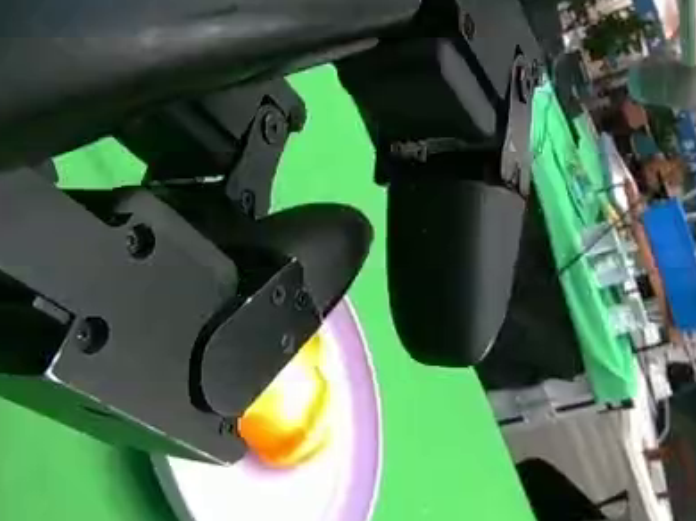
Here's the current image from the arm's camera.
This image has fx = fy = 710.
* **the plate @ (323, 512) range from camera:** 399 mm
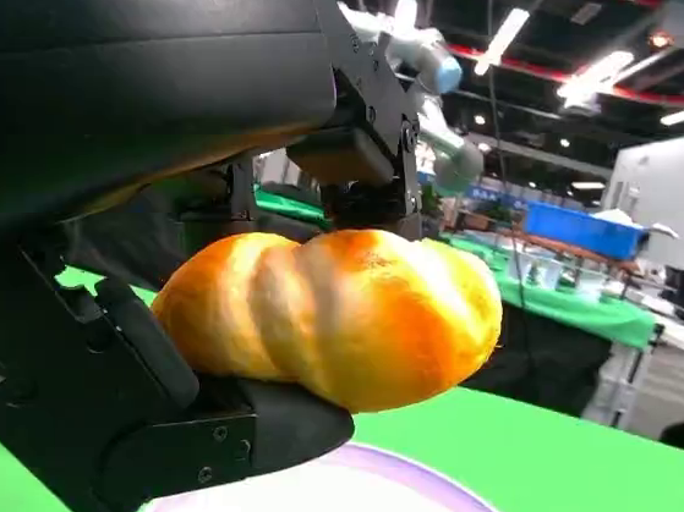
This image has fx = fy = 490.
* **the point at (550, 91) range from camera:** 5631 mm
